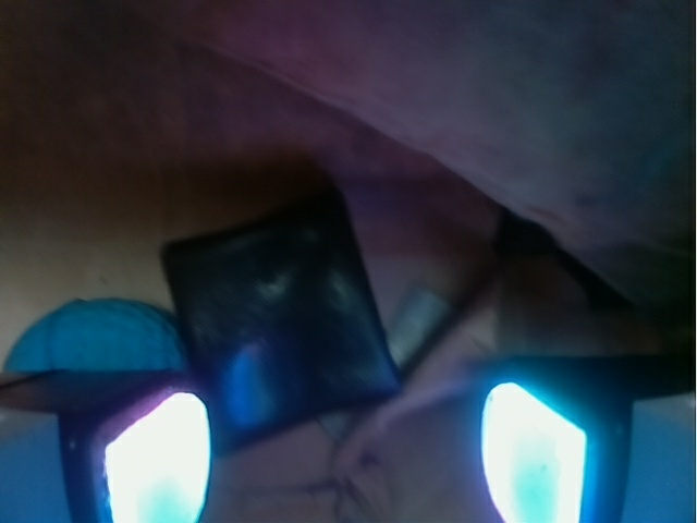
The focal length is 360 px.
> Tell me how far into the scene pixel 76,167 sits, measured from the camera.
3.7 in
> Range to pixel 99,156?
3.8 in
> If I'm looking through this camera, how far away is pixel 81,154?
3.7 in
